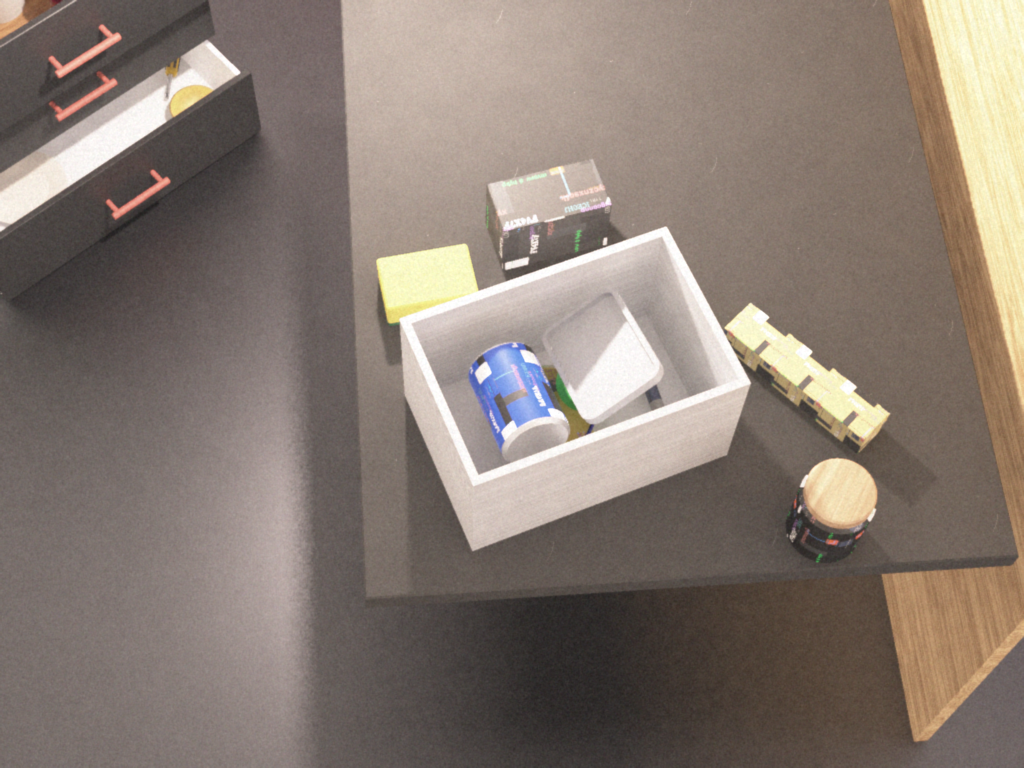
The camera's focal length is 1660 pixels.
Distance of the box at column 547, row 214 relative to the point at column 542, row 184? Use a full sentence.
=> Measured in 3D, the distance from the point at column 542, row 184 to the box at column 547, row 214 is 4 cm.
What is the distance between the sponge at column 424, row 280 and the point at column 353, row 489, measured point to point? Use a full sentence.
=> The segment joining the sponge at column 424, row 280 and the point at column 353, row 489 has a length of 77 cm.
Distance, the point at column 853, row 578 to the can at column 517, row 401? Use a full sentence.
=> The can at column 517, row 401 lies at a distance from the point at column 853, row 578 of about 103 cm.
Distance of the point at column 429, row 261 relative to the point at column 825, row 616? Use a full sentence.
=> Taking depth into account, the point at column 825, row 616 and the point at column 429, row 261 are 97 cm apart.
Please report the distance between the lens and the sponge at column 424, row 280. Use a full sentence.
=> The depth at the sponge at column 424, row 280 is 186 cm.
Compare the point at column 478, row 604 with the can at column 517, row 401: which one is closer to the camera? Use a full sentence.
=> Between the point at column 478, row 604 and the can at column 517, row 401, the one that comes first in depth is the can at column 517, row 401.
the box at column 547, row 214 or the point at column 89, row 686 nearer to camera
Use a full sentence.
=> Checking the box at column 547, row 214 against the point at column 89, row 686, the one with less depth is the box at column 547, row 214.
